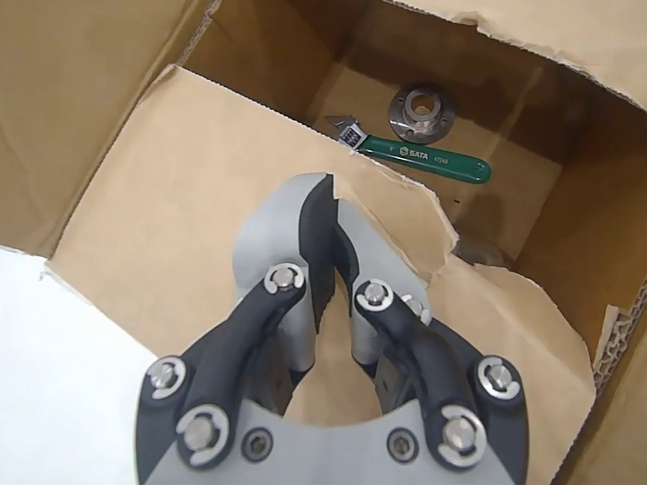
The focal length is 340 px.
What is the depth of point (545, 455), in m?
0.105
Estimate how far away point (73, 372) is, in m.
0.328
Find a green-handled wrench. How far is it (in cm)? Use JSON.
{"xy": [422, 154], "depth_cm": 28.8}
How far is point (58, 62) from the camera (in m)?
0.146
